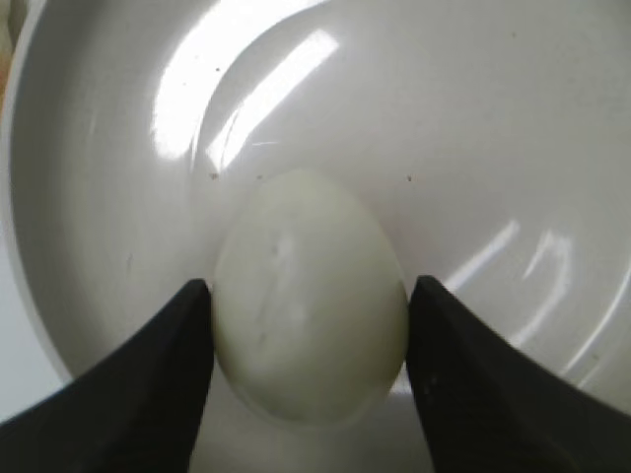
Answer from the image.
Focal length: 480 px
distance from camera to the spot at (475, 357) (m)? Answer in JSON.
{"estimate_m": 0.083}
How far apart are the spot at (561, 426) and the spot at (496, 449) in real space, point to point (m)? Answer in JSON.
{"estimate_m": 0.010}
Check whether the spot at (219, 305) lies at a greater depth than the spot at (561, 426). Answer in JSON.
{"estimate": true}
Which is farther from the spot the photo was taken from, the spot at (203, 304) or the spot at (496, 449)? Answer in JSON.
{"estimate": "spot at (203, 304)"}
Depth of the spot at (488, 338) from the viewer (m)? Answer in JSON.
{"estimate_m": 0.089}
